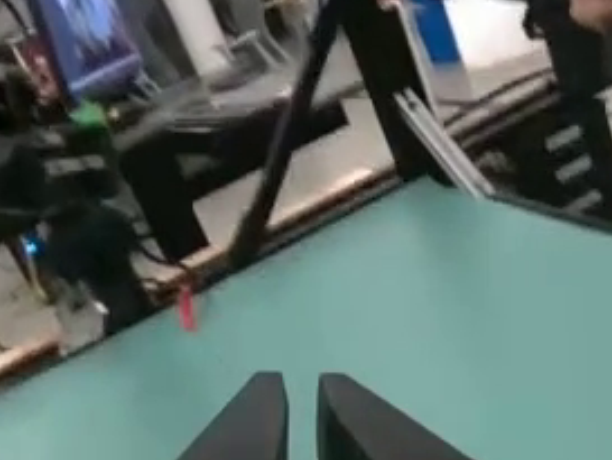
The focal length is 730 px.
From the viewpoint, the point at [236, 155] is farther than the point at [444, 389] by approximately 0.81 m.
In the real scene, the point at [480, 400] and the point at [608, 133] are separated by 0.59 m, point to point.
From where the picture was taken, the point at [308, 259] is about 0.79 m away.
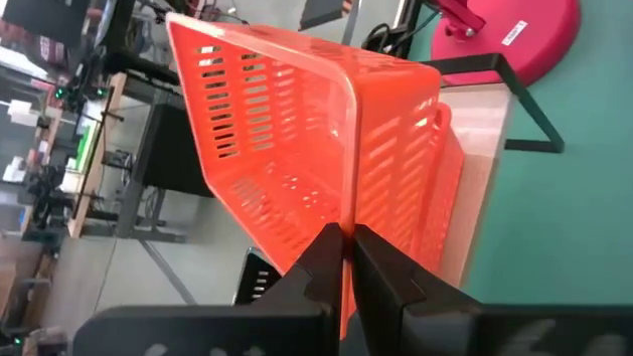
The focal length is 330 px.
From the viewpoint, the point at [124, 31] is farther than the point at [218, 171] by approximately 2.52 m.
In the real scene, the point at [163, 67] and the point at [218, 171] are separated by 3.20 m, point to point.
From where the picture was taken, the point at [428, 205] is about 0.17 m away.
